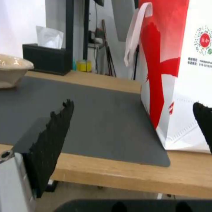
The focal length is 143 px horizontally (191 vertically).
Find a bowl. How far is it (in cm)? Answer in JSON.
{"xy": [0, 70], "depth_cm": 43.9}
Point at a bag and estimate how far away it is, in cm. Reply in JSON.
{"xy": [203, 67], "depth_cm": 31.7}
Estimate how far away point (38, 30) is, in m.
0.722
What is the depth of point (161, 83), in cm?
35.6
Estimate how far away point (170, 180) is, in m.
0.311
